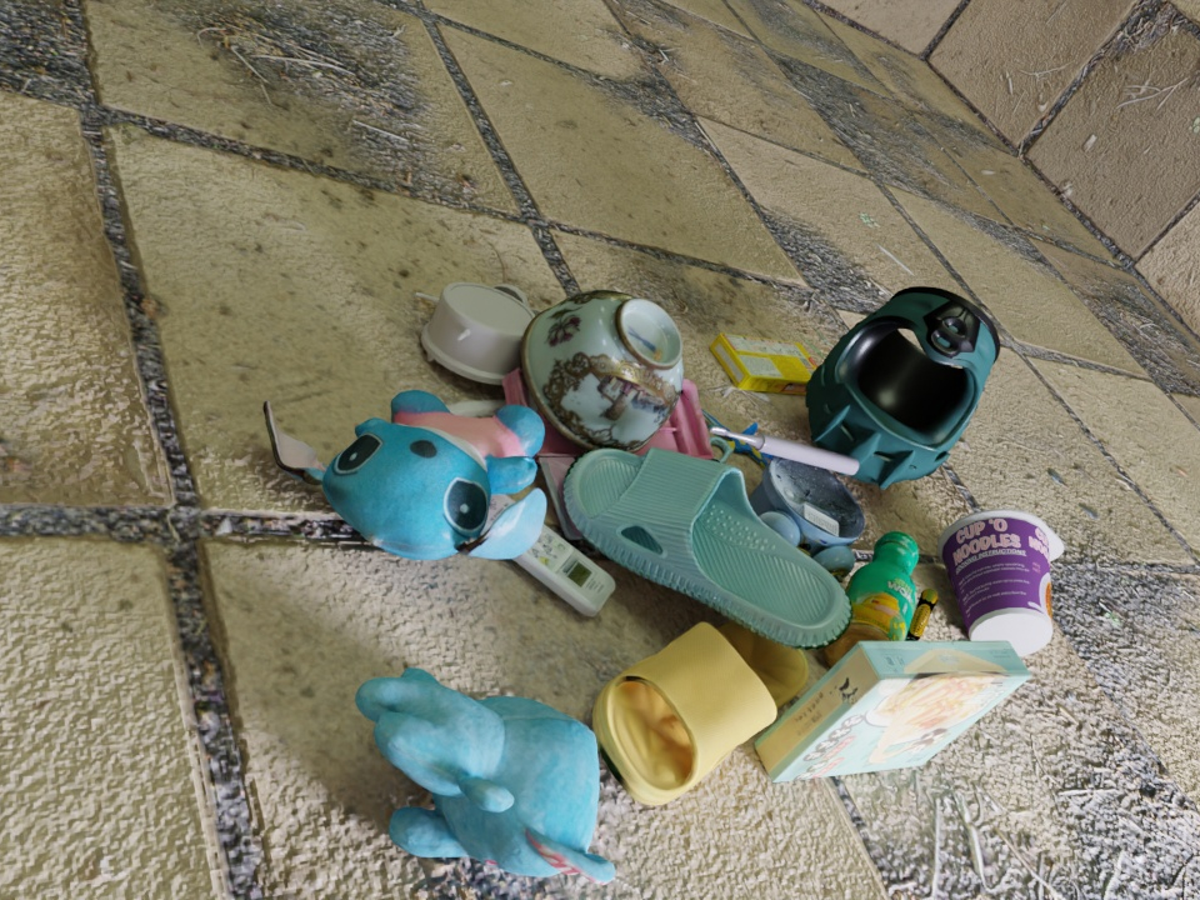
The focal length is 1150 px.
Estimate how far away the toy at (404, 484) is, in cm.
88.5
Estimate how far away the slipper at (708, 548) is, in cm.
94.9
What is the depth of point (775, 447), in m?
1.146
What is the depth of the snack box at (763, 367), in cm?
140.4
